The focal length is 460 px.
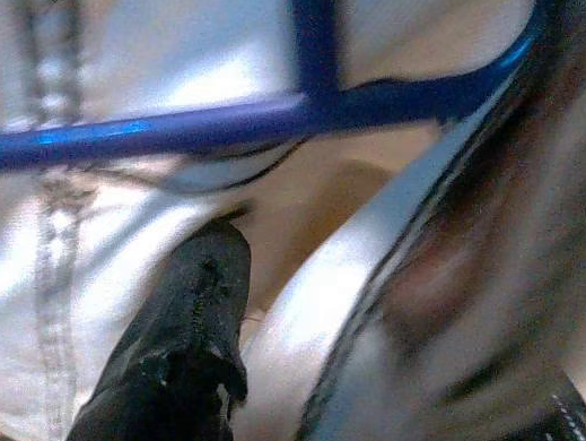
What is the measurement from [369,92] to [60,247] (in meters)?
0.081

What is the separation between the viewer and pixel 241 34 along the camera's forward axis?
82mm

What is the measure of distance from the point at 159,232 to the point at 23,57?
0.044 metres

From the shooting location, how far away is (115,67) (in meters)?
0.088

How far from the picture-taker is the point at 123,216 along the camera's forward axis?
100mm

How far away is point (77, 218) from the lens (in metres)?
0.103

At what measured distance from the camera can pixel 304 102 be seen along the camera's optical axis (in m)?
0.076

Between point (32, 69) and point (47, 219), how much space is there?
0.034 metres

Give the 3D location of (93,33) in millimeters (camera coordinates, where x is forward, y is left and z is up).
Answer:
(85, 39, 36)

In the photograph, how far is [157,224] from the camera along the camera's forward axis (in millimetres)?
98

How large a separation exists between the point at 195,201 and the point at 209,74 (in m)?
0.026

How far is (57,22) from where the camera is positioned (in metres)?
0.084

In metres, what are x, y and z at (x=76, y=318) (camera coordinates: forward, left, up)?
(0.117, 0.056, -0.025)

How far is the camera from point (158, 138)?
7.8 centimetres

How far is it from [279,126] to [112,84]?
0.037 meters

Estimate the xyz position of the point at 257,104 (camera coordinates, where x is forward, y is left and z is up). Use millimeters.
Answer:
(77, 6, 20)

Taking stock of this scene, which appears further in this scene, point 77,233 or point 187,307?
point 77,233

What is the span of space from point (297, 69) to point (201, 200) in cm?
3.5

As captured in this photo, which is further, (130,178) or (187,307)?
(130,178)

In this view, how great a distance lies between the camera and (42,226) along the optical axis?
10.5 centimetres
